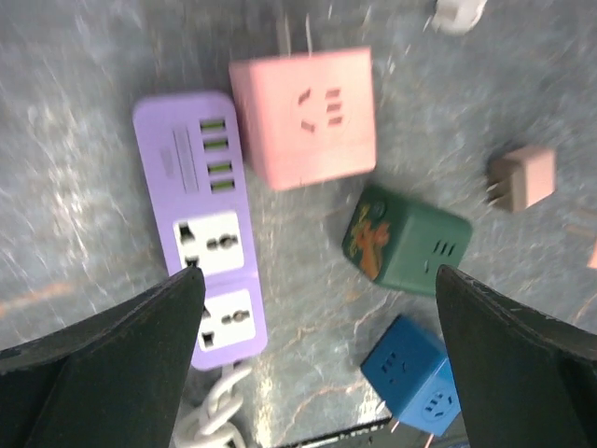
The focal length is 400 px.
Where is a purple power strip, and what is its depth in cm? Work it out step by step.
Position in the image: (184, 123)
Opposite edges: (160, 237), (250, 219)
Span in the image = √((250 − 160)² + (237 − 219)²) = 92 px
Actual span ≈ 4.7 cm
Distance = focal length × actual span / span in the image = 400 × 4.7 / 92 = 20.4 cm
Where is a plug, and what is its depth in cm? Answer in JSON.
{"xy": [406, 237], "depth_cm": 23.8}
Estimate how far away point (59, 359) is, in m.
0.069
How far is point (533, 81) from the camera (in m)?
0.309
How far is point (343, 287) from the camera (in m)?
0.303
